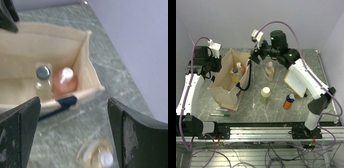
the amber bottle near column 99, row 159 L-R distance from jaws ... Right 2 in.
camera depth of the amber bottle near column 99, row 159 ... 12 in.
